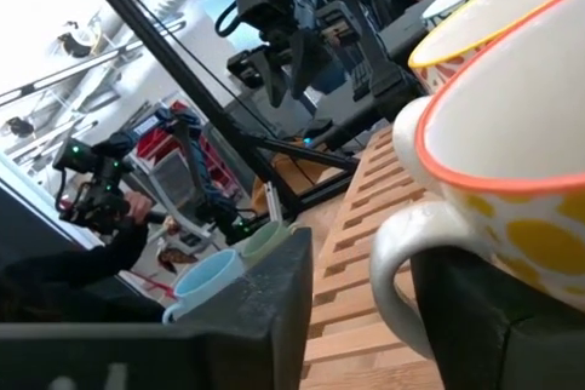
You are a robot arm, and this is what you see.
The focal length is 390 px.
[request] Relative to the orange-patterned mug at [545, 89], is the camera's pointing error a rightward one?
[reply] no
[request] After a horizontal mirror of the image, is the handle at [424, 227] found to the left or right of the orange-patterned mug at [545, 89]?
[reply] right
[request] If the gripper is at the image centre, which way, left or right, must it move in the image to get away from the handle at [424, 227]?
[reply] left
